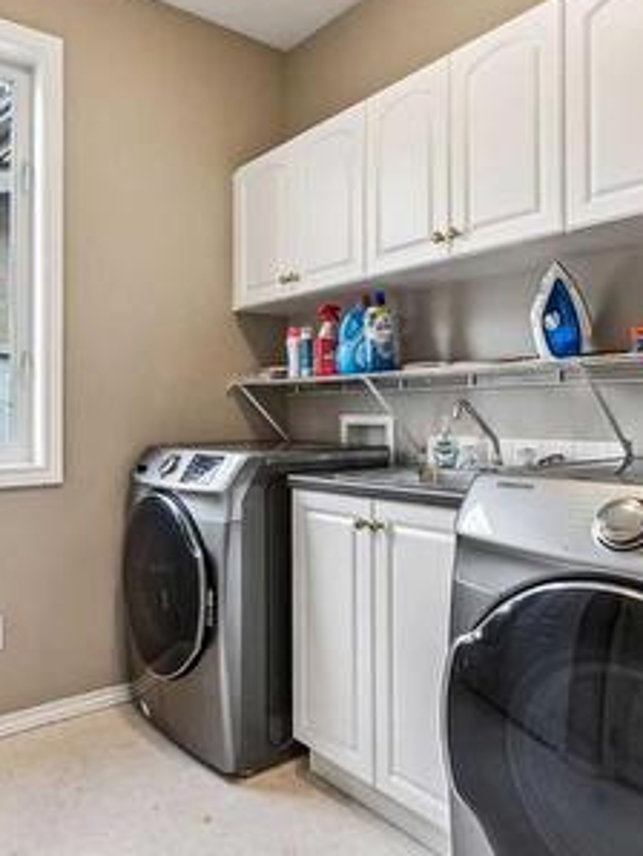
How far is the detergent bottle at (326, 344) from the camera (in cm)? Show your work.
Opposite edges: (328, 303), (324, 377)
Physical span across the line of sight ≈ 25.6 cm
Span in the image = √((328 - 324)² + (377 - 303)²) = 74 px
Focal length ≈ 670 px
Depth = focal length · physical span / span in the image = 670 · 25.6 / 74 = 231.8 cm
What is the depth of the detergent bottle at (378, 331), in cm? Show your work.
Opposite edges: (375, 291), (384, 371)
Physical span across the line of sight ≈ 25.9 cm
Span in the image = √((384 - 375)² + (371 - 291)²) = 81 px
Depth = focal length · physical span / span in the image = 670 · 25.9 / 81 = 214.2 cm
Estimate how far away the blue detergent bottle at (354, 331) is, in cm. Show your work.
Opposite edges: (354, 301), (349, 374)
Physical span across the line of sight ≈ 24.3 cm
Span in the image = √((354 - 349)² + (374 - 301)²) = 73 px
Depth = focal length · physical span / span in the image = 670 · 24.3 / 73 = 223.0 cm
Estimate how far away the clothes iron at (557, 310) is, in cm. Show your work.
Opposite edges: (552, 262), (570, 358)
Physical span across the line of sight ≈ 24.6 cm
Span in the image = √((570 - 552)² + (358 - 262)²) = 98 px
Depth = focal length · physical span / span in the image = 670 · 24.6 / 98 = 168.2 cm
